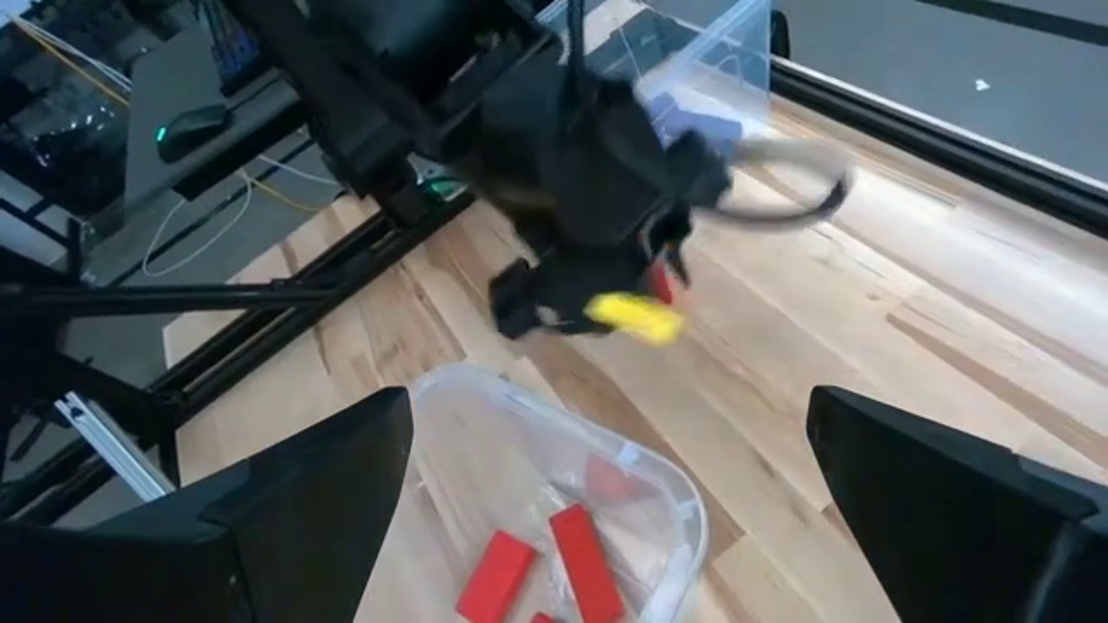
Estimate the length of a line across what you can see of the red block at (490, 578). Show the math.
Physical size ≈ 3.3 cm
Edge pixels: (474, 570), (516, 591)
Size in the image = √((516 - 474)² + (591 - 570)²) = 47 px
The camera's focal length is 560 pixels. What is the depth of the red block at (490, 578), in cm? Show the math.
Distance from the camera = focal length × physical size / size in the image = 560 × 3.3 / 47 = 39.3 cm
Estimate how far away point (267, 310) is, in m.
0.64
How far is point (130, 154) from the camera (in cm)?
91.5
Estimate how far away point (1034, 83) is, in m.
1.48
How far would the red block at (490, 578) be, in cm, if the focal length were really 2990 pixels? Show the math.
Distance from the camera = focal length × physical size / size in the image = 2990 × 3.3 / 47 = 209.9 cm
